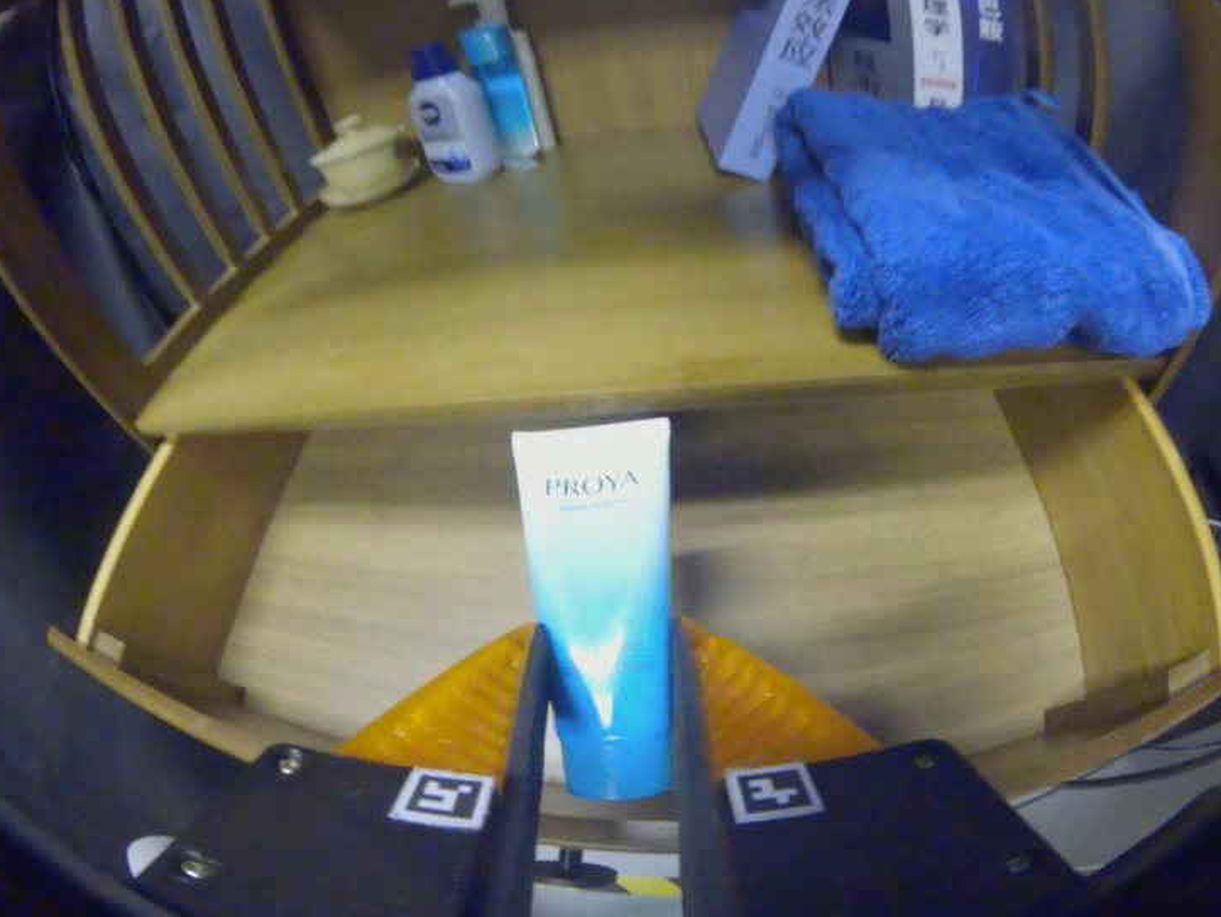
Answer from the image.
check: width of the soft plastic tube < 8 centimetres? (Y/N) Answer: Y
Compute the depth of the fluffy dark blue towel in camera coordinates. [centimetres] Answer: 14.1 centimetres
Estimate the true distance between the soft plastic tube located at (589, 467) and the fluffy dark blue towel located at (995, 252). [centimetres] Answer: 15.1 centimetres
